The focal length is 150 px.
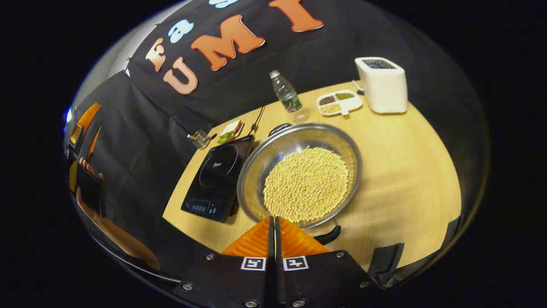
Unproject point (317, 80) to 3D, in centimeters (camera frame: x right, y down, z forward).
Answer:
(24.0, -45.6, 66.2)

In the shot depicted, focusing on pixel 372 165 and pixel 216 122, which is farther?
pixel 216 122

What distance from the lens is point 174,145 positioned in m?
1.016

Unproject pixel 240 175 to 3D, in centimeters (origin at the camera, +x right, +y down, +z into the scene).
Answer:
(-8.4, 6.3, 35.8)

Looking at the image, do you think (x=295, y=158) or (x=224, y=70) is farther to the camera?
(x=224, y=70)

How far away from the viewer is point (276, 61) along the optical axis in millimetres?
599

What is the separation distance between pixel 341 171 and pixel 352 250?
180 millimetres

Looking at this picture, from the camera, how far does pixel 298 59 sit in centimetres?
57.5

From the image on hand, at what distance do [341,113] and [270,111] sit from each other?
1.325ft

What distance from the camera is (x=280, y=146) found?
0.382m

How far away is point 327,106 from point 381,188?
365 millimetres

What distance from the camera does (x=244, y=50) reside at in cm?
54.4

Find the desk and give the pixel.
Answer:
[410,170]

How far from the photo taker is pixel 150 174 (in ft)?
2.871

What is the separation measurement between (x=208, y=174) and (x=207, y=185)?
0.200 ft

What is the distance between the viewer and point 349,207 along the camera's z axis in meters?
0.228

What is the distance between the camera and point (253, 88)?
730 millimetres
